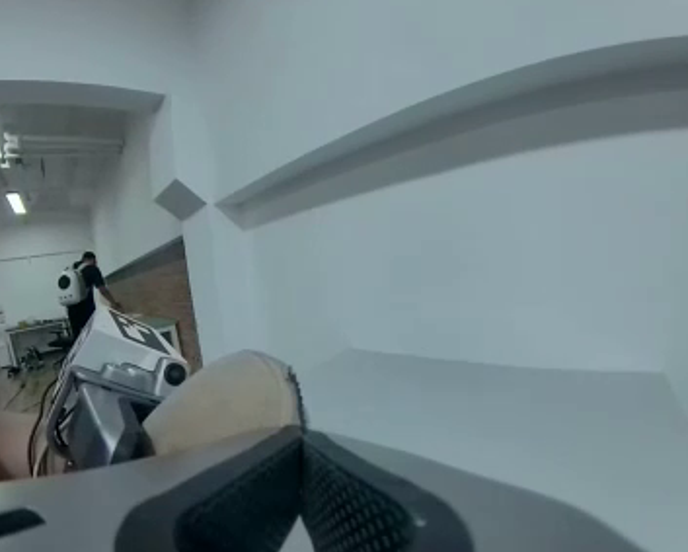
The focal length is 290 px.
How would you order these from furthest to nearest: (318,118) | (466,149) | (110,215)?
(110,215) > (318,118) > (466,149)

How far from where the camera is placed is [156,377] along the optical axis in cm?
18.5

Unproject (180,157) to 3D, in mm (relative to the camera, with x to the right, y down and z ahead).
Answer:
(-821, -623, 1314)

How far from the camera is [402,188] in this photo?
956mm

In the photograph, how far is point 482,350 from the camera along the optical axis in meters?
0.863

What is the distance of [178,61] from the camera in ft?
4.480

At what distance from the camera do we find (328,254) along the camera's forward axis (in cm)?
119.4

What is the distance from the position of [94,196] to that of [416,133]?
6249mm

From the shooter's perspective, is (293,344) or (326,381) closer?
(326,381)

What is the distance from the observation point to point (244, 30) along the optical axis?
44.12 inches

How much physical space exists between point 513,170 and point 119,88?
5.902ft

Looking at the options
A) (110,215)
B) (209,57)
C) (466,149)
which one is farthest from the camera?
(110,215)

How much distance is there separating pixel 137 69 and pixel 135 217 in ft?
6.303

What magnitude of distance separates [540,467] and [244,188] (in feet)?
4.497

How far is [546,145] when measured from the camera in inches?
26.76

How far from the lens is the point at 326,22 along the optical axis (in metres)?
0.857

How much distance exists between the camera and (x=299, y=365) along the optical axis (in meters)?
1.399

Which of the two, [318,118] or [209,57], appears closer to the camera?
[318,118]

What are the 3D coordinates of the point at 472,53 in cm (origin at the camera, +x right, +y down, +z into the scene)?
(33.1, -54.3, 61.8)

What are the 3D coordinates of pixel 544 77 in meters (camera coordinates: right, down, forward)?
(0.507, -0.485, 0.595)

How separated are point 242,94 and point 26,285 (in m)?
6.266

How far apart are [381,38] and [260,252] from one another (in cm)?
108.3

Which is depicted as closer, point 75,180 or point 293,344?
point 293,344
